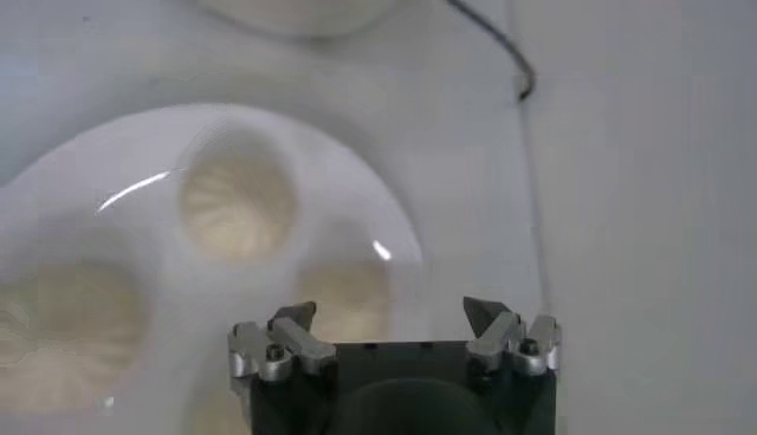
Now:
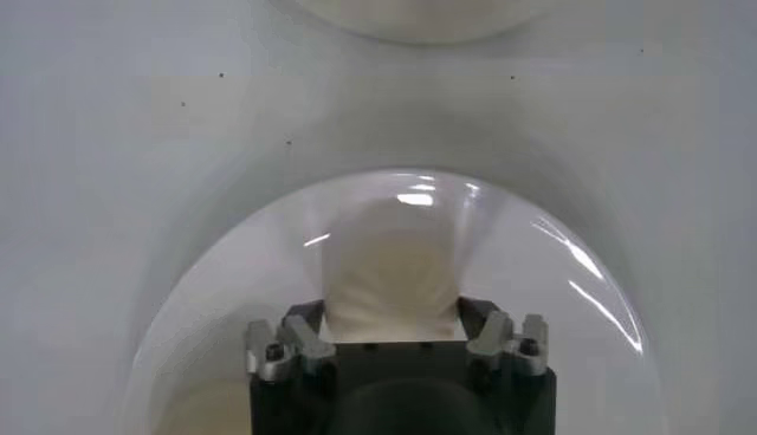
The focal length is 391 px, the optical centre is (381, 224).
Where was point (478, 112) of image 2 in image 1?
[308, 90]
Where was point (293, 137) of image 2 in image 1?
[154, 80]
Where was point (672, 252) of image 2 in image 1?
[438, 202]
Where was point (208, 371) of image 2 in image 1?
[47, 263]
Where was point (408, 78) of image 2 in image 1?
[256, 56]
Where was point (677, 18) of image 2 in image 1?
[435, 58]
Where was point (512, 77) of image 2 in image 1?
[333, 71]
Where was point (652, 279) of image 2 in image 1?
[426, 219]
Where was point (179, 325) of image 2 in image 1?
[19, 212]
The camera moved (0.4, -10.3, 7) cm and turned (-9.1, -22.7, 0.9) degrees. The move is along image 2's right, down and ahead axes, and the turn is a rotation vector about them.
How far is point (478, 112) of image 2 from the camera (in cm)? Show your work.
Match in image 1: (308, 90)
Lens distortion: small
With the camera's turn undone = (308, 90) rotated by (9.1, 22.7, -0.9) degrees = (463, 15)
Parallax in y = 15 - 112 = -97 px
Pixels from centre = 15 - 224 = -209 px
Depth = (focal length · move down - pixels from centre · move ahead) / parallax = (391 · (-10.3) - (-209) · 7) / (-97) = (-4027.3 - (-1463)) / (-97) = -2564.3 / (-97) = 26.4 cm
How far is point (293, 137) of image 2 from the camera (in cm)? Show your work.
Match in image 1: (154, 80)
Lens distortion: small
With the camera's turn undone = (154, 80) rotated by (9.1, 22.7, -0.9) degrees = (320, 32)
Parallax in y = 32 - 137 = -105 px
Pixels from centre = 32 - 224 = -192 px
Depth = (focal length · move down - pixels from centre · move ahead) / parallax = (391 · (-10.3) - (-192) · 7) / (-105) = (-4027.3 - (-1344)) / (-105) = -2683.3 / (-105) = 25.6 cm
